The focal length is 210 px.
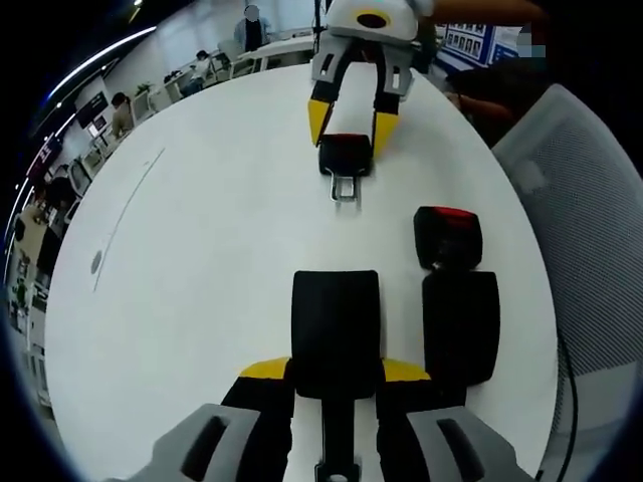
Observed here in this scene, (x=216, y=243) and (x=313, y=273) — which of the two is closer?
(x=313, y=273)

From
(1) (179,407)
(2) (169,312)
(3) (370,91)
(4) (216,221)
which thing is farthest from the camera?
(3) (370,91)

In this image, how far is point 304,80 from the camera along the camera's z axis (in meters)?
0.34

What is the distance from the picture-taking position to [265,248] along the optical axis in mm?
170

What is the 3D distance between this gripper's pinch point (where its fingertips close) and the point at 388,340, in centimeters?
4.2

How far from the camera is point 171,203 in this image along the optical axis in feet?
0.67

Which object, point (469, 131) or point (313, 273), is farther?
point (469, 131)

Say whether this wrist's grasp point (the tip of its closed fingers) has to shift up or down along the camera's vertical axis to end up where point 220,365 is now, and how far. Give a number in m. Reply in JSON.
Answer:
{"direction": "down", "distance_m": 0.024}

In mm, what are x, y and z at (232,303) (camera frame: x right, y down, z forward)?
(-76, 38, 151)

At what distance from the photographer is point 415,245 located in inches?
6.06

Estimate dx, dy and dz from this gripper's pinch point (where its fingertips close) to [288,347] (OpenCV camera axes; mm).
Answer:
(-32, 6, 21)

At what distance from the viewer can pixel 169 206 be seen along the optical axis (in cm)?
20.3

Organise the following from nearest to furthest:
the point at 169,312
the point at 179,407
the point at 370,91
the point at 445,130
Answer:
the point at 179,407 < the point at 169,312 < the point at 445,130 < the point at 370,91

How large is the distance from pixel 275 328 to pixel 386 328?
78 mm

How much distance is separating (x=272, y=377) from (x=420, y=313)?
0.360 feet

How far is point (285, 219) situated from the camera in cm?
18.1

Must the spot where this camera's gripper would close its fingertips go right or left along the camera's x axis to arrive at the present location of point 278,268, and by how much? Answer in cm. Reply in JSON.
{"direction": "left", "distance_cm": 4.3}

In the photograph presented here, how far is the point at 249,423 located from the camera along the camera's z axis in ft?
0.16

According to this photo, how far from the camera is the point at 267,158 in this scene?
22.0 centimetres

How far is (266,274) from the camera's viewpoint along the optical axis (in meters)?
0.16

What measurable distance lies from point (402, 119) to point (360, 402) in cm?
33.3

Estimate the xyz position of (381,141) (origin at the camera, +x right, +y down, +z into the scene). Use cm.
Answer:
(5.1, -11.6, 18.9)

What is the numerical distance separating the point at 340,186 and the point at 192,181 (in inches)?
7.40

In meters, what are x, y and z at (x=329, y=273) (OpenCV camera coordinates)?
(-0.001, 0.010, 0.118)

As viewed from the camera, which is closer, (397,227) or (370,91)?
(397,227)

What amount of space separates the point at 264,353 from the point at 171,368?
0.314 ft

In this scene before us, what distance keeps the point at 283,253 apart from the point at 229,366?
0.10 m
